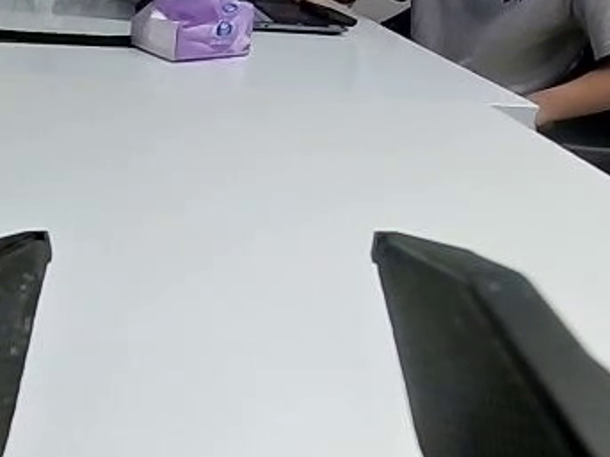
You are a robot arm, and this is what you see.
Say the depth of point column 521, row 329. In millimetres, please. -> 66mm, roughly.
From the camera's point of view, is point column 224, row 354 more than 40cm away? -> No.
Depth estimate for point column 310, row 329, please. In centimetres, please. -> The camera is 22.5cm from point column 310, row 329.
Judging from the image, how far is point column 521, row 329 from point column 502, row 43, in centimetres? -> Close to 96.6cm.
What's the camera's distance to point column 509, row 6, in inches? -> I'd estimate 35.9in.
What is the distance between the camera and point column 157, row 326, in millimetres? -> The depth is 208mm.
